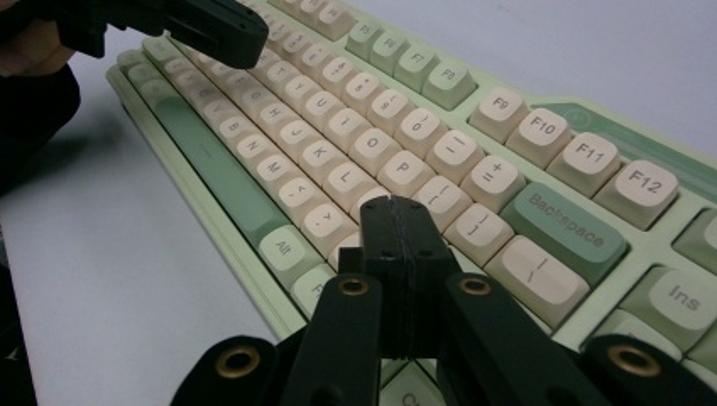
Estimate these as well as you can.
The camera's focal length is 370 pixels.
How much is the width of the green Backspace key @ [563, 227] (mm)? Answer in JSON.
Answer: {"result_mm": 18}
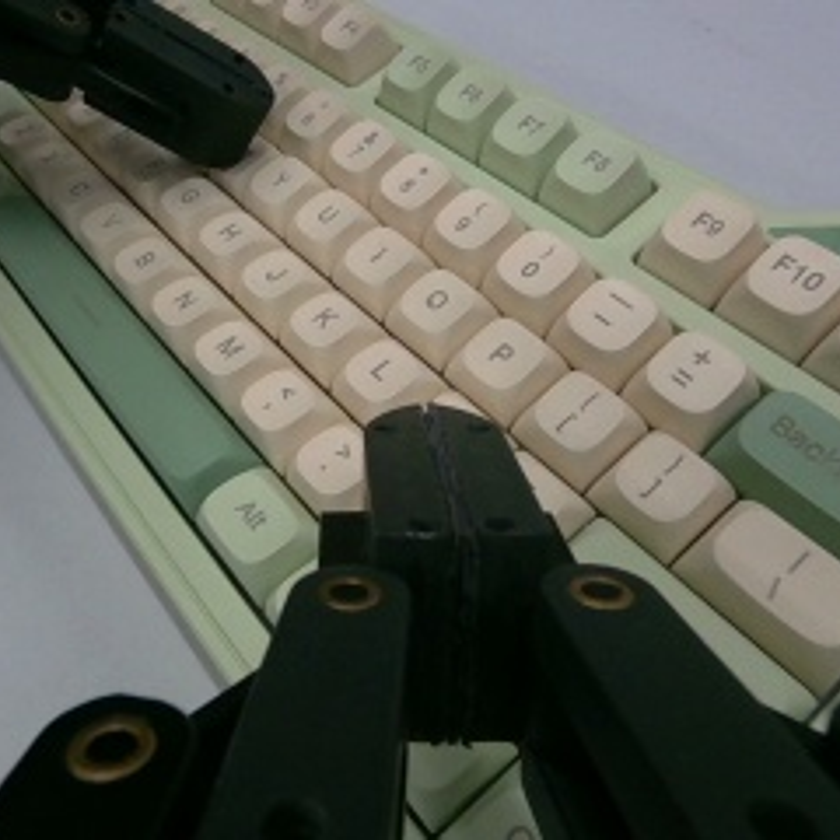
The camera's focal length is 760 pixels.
How much is the width of the key @ [460, 229] (mm)? Answer in JSON.
Answer: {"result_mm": 18}
